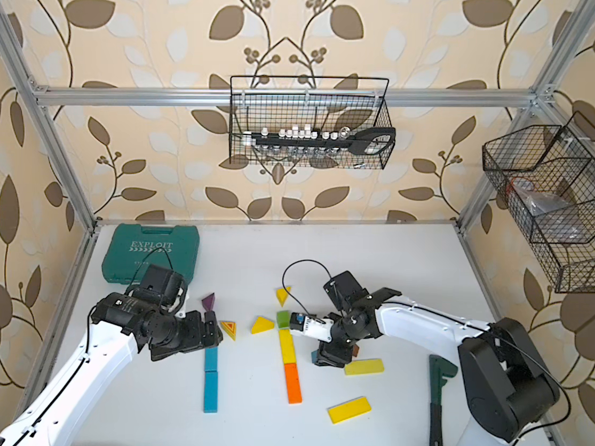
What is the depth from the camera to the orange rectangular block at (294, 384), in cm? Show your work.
Real span ~ 9.4 cm
Opposite edges: (290, 363), (297, 405)
Apparent span = sqrt((297 - 290)**2 + (405 - 363)**2) = 43 px
Focal length ~ 390 px
Depth = focal length * real span / apparent span = 390 * 9.4 / 43 = 85.3 cm
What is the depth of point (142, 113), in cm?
99.2
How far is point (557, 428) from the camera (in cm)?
88.2
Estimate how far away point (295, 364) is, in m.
0.928
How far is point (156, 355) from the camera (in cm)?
70.9
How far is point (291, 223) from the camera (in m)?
1.257
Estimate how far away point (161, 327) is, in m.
0.599
